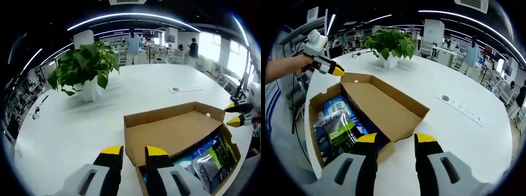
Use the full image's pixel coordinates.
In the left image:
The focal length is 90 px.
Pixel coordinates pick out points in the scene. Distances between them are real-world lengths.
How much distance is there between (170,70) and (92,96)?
2.336ft

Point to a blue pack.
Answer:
[204, 144]

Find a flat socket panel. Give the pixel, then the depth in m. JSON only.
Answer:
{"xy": [183, 89], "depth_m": 0.467}

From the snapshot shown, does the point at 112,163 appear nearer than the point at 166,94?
Yes

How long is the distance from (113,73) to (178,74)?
1.880 ft

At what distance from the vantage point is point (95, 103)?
406 millimetres

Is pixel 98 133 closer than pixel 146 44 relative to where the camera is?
Yes

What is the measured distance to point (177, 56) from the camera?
95.39 inches

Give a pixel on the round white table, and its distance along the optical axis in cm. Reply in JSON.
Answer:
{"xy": [65, 134], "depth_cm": 26.4}

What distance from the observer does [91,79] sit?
33.1cm

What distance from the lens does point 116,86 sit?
1.694 ft

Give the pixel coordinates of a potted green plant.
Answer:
(83, 67)

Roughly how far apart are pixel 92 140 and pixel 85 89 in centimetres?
23.7

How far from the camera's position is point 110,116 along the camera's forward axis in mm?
336

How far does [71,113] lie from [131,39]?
8.077 feet

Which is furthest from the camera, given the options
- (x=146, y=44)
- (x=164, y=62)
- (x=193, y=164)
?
(x=146, y=44)

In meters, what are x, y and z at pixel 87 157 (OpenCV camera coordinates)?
(-0.150, 0.163, 0.207)

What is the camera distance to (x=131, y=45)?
203.2 centimetres

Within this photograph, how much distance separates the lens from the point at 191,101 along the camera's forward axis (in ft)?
1.238

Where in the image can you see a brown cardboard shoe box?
[234, 152]

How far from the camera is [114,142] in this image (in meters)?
0.251

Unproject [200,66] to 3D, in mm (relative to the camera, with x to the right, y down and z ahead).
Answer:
(3342, -2003, 3022)
